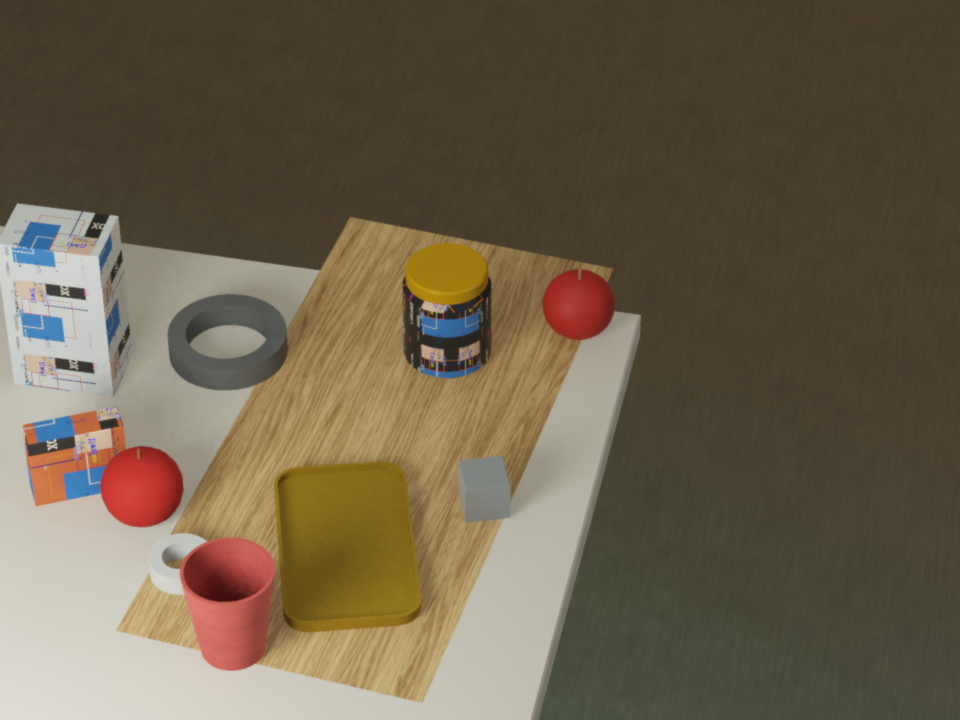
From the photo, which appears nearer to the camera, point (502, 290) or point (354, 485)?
point (354, 485)

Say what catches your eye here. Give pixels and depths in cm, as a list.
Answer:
- cube (484, 489): 237.6 cm
- jar (447, 311): 248.4 cm

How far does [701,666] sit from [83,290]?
1.07m

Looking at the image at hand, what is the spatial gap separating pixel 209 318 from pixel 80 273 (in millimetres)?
187

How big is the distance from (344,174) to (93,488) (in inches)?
62.19

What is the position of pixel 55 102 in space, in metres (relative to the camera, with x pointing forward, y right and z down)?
(4.076, -0.621, -0.377)

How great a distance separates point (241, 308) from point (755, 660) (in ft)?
3.07

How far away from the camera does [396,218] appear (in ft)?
12.69

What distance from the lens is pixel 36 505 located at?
241.1cm

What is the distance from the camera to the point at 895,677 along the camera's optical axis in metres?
3.22

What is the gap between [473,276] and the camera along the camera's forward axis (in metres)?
2.49

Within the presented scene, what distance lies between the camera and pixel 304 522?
239.4 cm

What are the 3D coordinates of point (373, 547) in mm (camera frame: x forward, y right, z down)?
(2371, -91, 160)

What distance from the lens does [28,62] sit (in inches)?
163.53

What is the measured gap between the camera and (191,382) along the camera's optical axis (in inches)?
99.79

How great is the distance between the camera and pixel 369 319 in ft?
8.55

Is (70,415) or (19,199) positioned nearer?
(70,415)

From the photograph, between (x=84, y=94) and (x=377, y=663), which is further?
(x=84, y=94)
